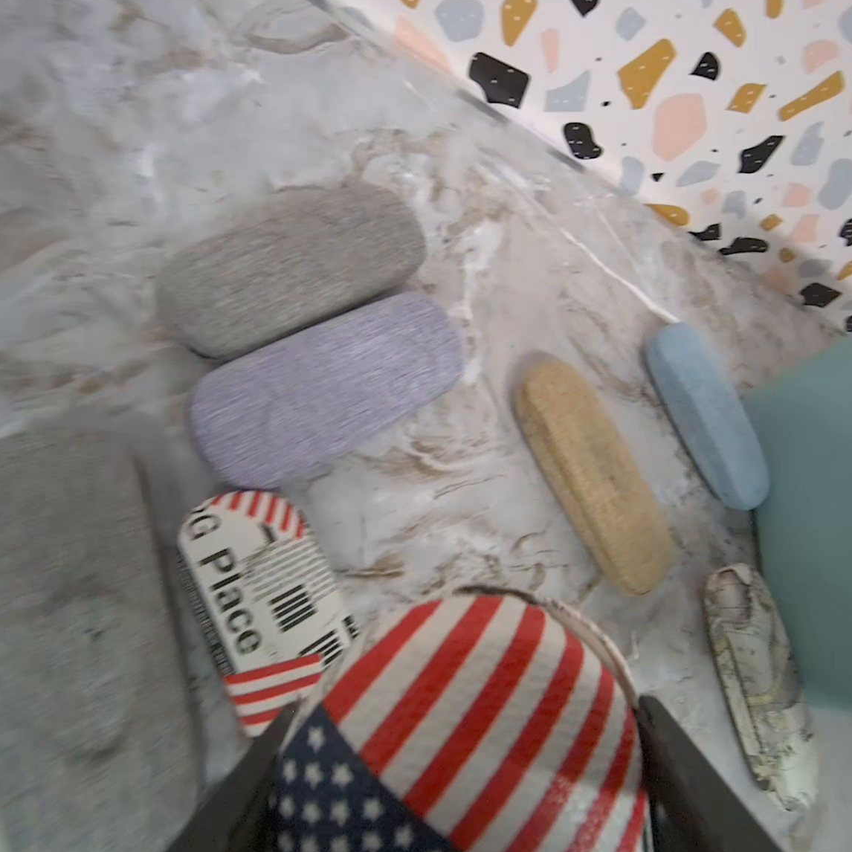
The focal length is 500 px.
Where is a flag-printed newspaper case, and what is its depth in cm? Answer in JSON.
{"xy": [466, 754], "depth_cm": 6.4}
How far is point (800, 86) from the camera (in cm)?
43.1
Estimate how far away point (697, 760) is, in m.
0.07
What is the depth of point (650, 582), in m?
0.33
